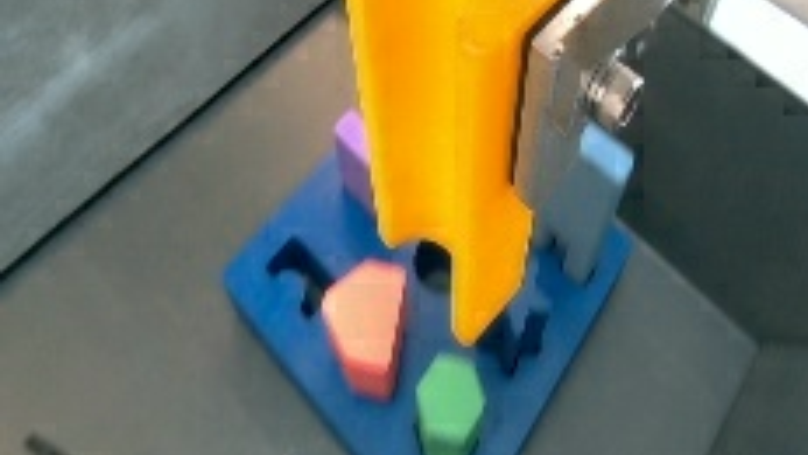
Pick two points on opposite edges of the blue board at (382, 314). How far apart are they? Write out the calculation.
True span ≈ 23.8 cm
Edge pixels: (252, 240), (544, 407)
Apparent span = √((544 − 252)² + (407 − 240)²) = 336 px
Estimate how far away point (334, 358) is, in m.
0.385
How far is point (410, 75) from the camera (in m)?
0.150
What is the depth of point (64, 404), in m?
0.418
